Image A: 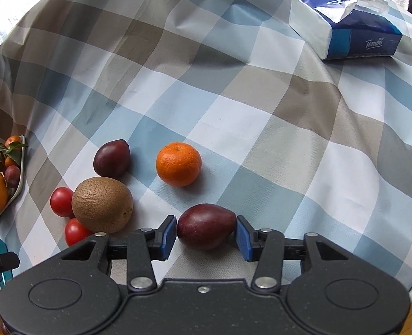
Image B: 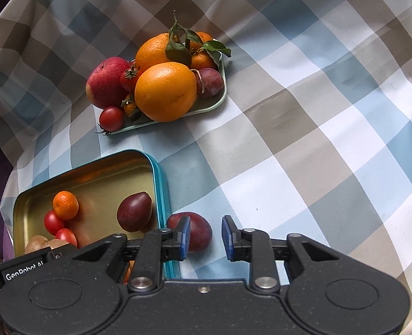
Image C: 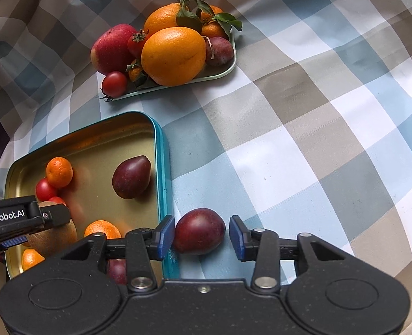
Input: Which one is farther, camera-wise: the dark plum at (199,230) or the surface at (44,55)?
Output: the surface at (44,55)
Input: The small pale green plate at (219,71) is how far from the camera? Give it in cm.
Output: around 21.4 cm
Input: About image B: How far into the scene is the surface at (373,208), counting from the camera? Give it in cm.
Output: around 15.1 cm
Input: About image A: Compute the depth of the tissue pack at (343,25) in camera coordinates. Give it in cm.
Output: around 15.7 cm
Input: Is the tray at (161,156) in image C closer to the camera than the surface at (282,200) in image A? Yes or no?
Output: no
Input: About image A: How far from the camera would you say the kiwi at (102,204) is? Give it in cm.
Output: around 14.7 cm
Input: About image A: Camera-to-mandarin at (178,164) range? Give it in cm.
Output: around 15.7 cm
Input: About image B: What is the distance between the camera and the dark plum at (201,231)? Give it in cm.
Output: around 15.4 cm
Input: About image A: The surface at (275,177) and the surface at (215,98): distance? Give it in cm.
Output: around 10.4 cm
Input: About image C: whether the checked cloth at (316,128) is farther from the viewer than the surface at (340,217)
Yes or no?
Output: yes
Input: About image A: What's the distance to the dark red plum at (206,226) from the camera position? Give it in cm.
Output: around 12.0 cm
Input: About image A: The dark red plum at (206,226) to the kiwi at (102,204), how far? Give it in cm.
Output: around 8.4 cm
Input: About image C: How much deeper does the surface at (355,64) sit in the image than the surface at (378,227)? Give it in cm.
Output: around 5.1 cm
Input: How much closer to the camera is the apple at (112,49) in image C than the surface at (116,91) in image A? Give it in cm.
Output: 4.8 cm
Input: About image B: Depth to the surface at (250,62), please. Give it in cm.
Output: around 24.7 cm
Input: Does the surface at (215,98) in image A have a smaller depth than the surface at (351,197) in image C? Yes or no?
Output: no
